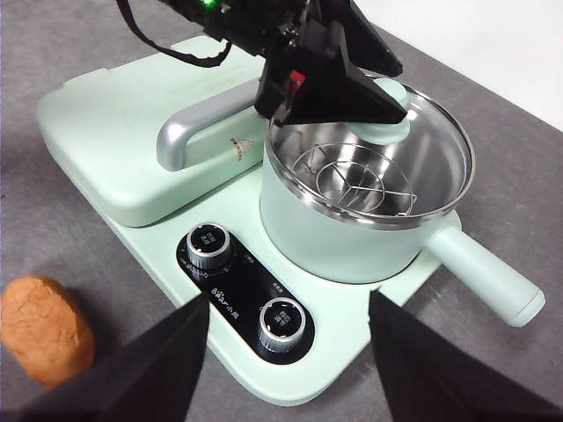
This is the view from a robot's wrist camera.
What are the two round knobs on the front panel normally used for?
They're turned to adjust the cooker's settings.
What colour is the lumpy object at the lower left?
It's orange-brown.
my fingertips and the dials at (208, 245): how far apart (cm)? Reply in plain English.
19.5cm.
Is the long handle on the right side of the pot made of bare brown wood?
No, it's pale green.
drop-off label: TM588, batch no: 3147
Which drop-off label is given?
The drop-off label is TM588.
